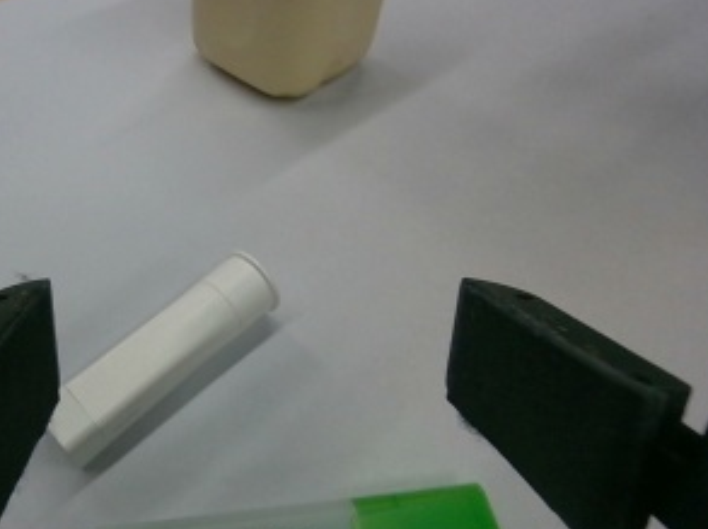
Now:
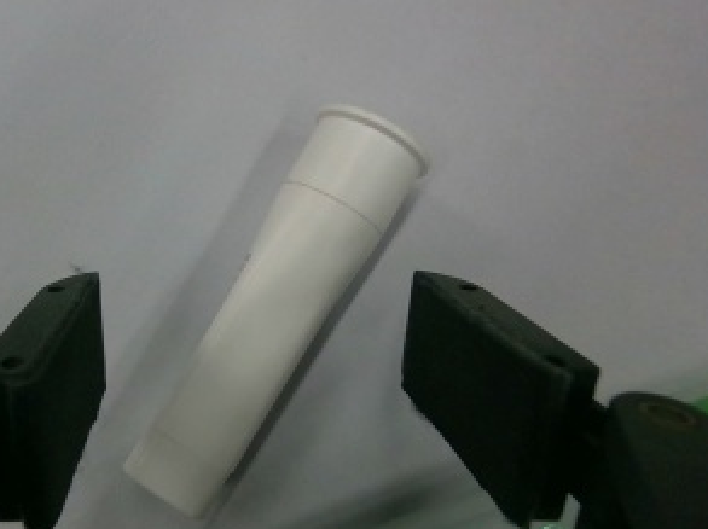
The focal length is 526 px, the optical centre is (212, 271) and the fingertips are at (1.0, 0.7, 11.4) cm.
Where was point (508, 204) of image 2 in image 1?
[333, 349]
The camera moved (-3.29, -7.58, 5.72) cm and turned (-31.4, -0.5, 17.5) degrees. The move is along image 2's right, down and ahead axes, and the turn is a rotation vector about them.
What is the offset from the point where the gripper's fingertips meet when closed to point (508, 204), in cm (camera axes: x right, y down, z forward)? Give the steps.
Match in image 1: (333, 349)
Lens distortion: small
With the camera's turn undone = (333, 349) rotated by (31.4, 0.5, -17.5) degrees = (322, 6)
Disparity in y = 6 − 204 = -198 px
Pixels from centre = 6 − 271 = -265 px
Depth = (focal length × move down − pixels from centre × move ahead) / disparity = (526 × (-7.58) − (-265) × 5.72) / (-198) = (-3987.08 − (-1515.8)) / (-198) = -2471.28 / (-198) = 12.5 cm
Right of the camera = (x − centre x) × depth / focal length = (508 − 212) × 12.5 / 526 = 7.0 cm
Down from the camera = (y − centre y) × depth / focal length = (204 − 271) × 12.5 / 526 = -1.6 cm
Offset = (right, down, depth) − fingertips = (7.0, -1.6, 12.5) − (1.0, 0.7, 11.4) = (6.0, -2.3, 1.1) cm
Between the fingers? no
